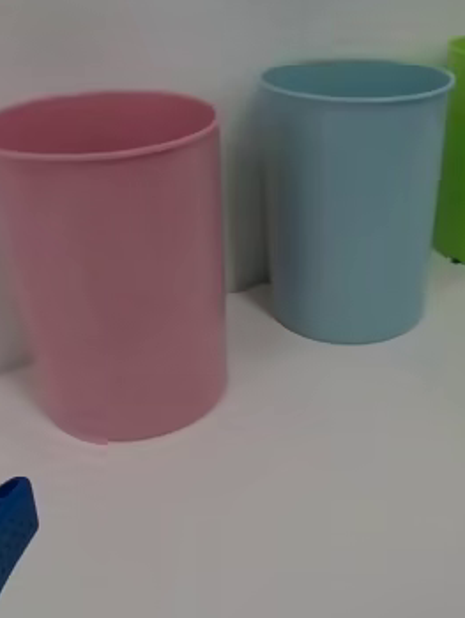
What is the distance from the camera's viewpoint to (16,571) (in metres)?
0.447

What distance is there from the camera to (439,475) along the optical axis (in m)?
0.480

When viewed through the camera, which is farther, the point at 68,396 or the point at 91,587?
the point at 68,396

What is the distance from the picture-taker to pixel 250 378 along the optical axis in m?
0.595

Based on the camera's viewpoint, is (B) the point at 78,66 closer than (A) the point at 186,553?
No

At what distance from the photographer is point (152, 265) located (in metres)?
0.467

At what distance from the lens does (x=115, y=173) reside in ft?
1.393

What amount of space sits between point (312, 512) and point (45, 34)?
0.399m

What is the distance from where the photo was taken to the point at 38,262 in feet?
1.531

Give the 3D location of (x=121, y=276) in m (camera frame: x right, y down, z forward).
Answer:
(-0.072, -0.022, 0.465)

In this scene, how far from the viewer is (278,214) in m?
0.608

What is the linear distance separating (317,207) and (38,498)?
0.305 m

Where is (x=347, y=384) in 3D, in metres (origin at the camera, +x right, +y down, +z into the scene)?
(0.097, 0.063, 0.579)

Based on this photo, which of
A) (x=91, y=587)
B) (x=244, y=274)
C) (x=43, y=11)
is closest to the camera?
(x=91, y=587)

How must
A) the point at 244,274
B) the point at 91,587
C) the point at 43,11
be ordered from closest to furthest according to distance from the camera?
1. the point at 91,587
2. the point at 43,11
3. the point at 244,274

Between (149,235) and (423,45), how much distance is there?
42.6 centimetres

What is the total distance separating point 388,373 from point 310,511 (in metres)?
0.168

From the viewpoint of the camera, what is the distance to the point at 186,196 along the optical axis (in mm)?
460

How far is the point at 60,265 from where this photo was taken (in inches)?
18.13

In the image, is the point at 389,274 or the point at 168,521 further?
the point at 389,274

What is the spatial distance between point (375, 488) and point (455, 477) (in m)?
0.057

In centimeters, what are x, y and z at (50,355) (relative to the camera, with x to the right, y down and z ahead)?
(-12.9, 3.3, 51.3)

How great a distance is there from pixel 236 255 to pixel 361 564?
0.363 metres
